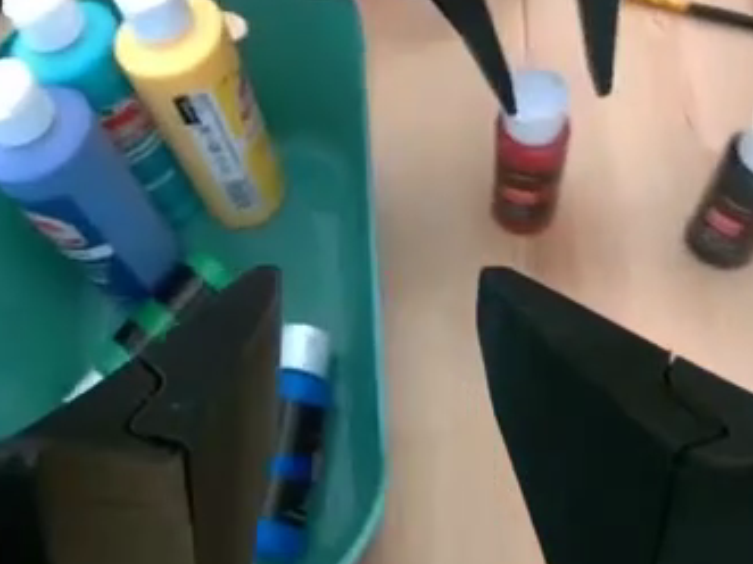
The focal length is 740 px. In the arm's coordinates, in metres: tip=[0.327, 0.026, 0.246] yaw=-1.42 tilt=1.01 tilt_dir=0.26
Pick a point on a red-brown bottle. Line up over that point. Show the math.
Red-brown bottle: pixel (526, 160)
Going straight down, the gripper lands: below the picture
Error right in the picture ≈ 0.055 m
Error up in the picture ≈ 0.156 m
Picture right, in the arm's axes = (cos(yaw), sin(yaw)) = (cos(-1.42), sin(-1.42)) = (0.150, -0.989)
Picture up, in the arm's axes = (-sin(yaw), cos(yaw)) = (0.989, 0.150)
Move = error right · picture right + error up · picture up = 0.055 · (0.150, -0.989) + 0.156 · (0.989, 0.150) = (0.163, -0.031) m
New position = tip + move = (0.327, 0.026) + (0.163, -0.031) = (0.490, -0.005) m
Length of the move = √(0.163² + (-0.031)²) = 0.166 m
Lined up already (within 0.02 m)? 0.166 ≥ 0.02, so no
